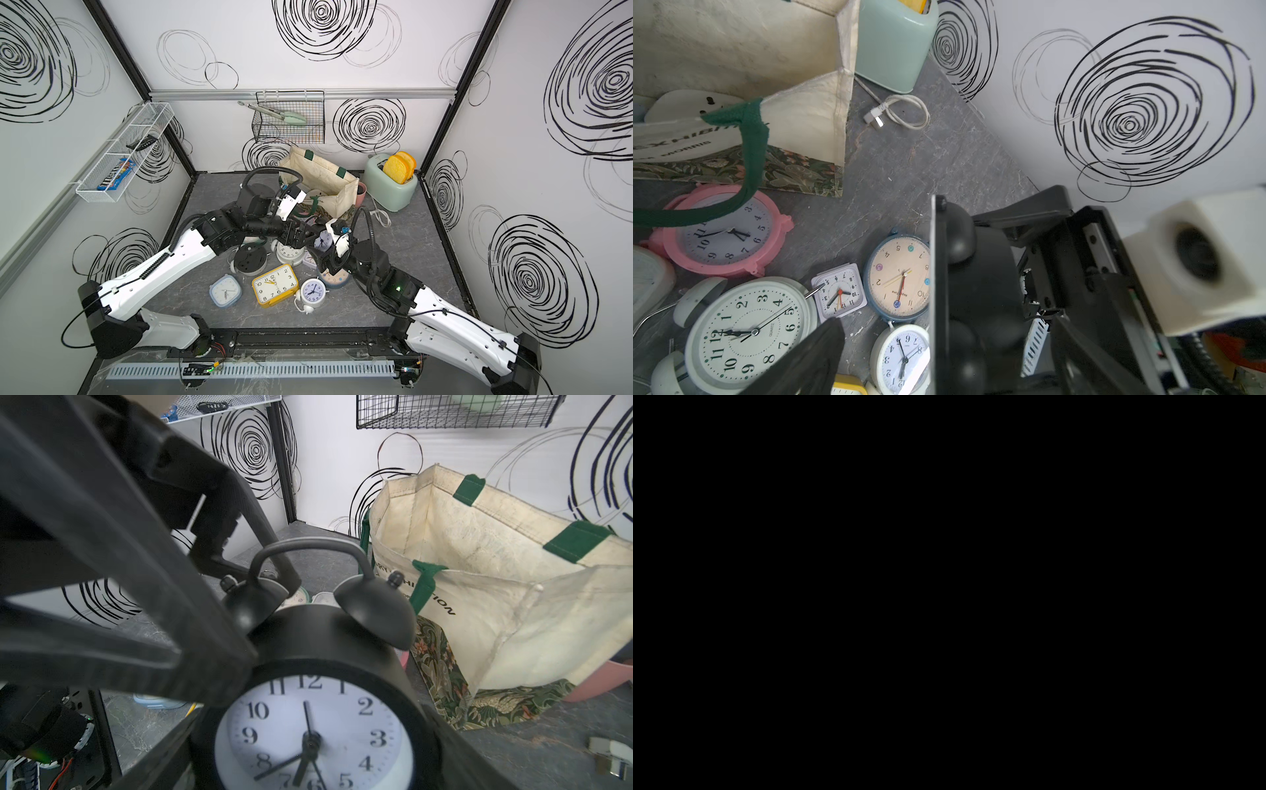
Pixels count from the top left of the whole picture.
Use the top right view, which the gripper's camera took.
Relative to the TCP, is the cream canvas bag at 735,62 off to the right?
No
How far ahead of the fingertips is the cream canvas bag at 735,62, measured along the gripper's pointing direction? No need to be exact.
Estimated 9 inches.
image from the wrist: is it up or down to get on the cream canvas bag at 735,62
Move up in the image.
